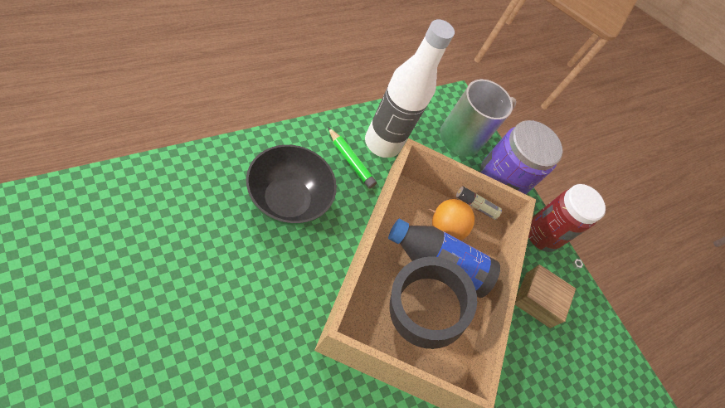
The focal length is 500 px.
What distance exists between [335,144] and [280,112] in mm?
1245

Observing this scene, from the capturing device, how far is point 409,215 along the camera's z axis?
72.8 centimetres

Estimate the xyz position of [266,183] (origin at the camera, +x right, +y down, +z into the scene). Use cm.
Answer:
(-13.0, -2.8, 68.6)

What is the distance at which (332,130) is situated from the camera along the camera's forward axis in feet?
2.469

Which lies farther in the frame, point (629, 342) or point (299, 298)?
point (629, 342)

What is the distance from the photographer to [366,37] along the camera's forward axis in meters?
2.249

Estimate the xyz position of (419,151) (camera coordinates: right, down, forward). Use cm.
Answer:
(7.9, -7.3, 70.2)

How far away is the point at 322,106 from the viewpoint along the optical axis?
78.70 inches

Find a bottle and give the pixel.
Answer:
(408,94)

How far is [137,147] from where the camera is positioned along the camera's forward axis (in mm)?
1706

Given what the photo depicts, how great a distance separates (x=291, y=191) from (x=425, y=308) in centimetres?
24.0

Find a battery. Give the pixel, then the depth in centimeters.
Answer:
(479, 202), 69.3 centimeters

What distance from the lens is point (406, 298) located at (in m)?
0.666

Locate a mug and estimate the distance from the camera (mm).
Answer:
(473, 124), 747 mm

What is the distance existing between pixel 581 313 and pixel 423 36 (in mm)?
1880

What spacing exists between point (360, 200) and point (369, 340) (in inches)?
7.85

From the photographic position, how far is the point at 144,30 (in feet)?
6.377

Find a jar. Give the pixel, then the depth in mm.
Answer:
(566, 217), 687 mm

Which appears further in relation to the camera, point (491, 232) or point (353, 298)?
point (491, 232)

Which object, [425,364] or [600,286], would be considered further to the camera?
[600,286]

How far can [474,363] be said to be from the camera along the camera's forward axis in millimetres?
633
